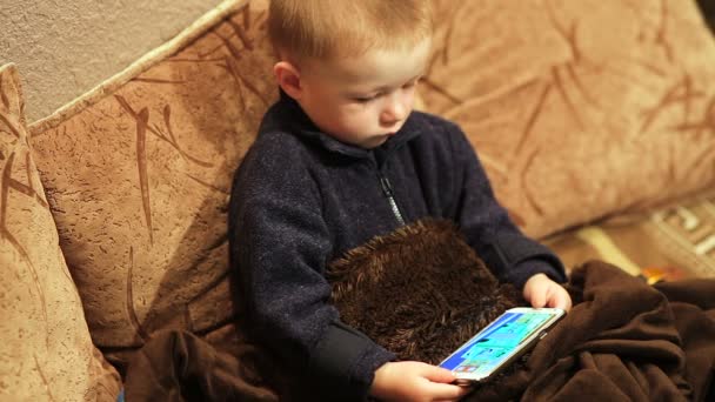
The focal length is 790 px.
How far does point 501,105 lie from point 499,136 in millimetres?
61

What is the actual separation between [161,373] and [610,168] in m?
0.92

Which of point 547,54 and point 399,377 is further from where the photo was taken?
point 547,54

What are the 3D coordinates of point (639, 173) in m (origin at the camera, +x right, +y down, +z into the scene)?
(0.55, -0.05, 1.53)

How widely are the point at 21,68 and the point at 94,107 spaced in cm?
11

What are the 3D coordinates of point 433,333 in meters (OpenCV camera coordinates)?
(0.11, 0.19, 1.10)

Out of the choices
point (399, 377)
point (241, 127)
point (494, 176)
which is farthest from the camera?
point (494, 176)

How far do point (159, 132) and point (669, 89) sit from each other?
3.30 feet

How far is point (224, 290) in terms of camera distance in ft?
3.94

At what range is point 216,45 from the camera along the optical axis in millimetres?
1197

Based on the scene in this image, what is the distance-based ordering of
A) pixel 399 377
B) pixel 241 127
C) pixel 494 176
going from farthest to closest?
1. pixel 494 176
2. pixel 241 127
3. pixel 399 377

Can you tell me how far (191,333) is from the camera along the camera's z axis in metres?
1.13

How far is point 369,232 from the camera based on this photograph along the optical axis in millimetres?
1160

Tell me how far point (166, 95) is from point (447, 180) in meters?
0.45

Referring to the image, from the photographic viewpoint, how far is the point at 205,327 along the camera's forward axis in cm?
119

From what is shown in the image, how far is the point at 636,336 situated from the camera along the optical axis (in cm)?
107

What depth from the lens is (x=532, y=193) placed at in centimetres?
146

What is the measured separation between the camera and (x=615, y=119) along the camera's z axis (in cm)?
152

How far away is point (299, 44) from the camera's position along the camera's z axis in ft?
3.39

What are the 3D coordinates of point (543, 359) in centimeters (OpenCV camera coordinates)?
(25, 21, 104)

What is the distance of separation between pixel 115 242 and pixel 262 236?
0.22 metres

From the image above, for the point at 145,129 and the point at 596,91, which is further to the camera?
the point at 596,91
